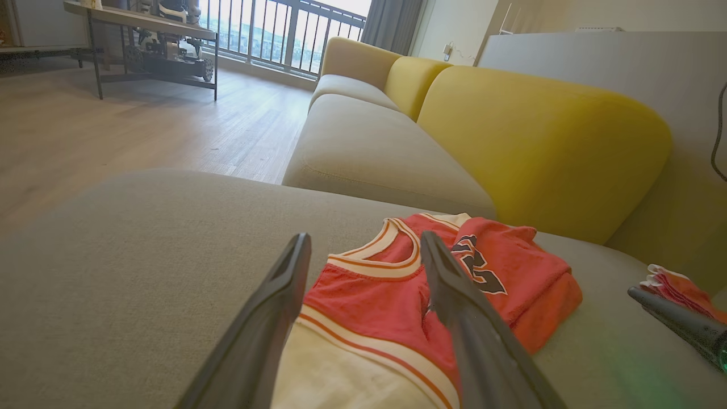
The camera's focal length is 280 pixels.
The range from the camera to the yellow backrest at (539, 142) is 0.73 meters.
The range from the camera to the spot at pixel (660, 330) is 0.36 meters.
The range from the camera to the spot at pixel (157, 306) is 0.22 meters.
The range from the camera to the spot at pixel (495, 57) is 1.57 meters.
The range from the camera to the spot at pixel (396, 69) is 2.41 meters.
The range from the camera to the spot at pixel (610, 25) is 1.17 meters.
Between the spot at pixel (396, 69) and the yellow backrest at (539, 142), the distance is 2.02 meters.
